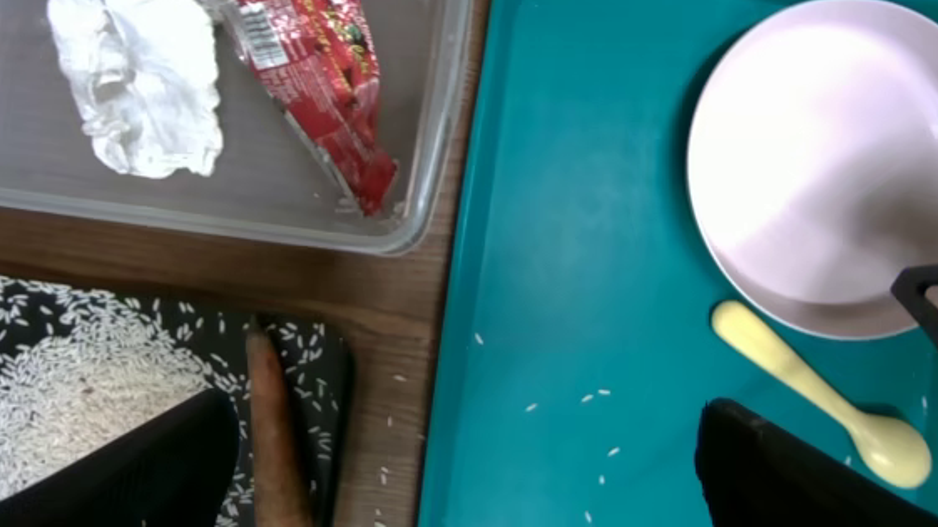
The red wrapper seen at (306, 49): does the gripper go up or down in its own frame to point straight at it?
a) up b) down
a) up
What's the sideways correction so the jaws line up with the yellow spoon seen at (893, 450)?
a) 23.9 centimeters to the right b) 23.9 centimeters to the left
a) 23.9 centimeters to the right
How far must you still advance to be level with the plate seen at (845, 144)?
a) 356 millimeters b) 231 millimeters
b) 231 millimeters
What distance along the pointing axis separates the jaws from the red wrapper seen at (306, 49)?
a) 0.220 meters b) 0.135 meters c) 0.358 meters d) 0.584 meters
a) 0.220 meters
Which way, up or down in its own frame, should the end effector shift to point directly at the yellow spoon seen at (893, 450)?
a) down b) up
a) down
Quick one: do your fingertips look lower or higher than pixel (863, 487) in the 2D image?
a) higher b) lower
a) higher
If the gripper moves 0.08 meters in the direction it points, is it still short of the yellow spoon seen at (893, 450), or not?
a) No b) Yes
b) Yes
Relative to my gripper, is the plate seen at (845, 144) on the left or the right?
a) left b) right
b) right
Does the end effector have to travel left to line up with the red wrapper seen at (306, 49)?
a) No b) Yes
b) Yes
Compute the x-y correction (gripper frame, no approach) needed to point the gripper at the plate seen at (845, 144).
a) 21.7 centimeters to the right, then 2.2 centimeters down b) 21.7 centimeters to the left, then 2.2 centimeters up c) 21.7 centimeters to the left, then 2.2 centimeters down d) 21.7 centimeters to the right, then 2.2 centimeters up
a) 21.7 centimeters to the right, then 2.2 centimeters down
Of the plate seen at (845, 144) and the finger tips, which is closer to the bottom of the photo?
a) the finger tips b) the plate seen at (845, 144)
a) the finger tips
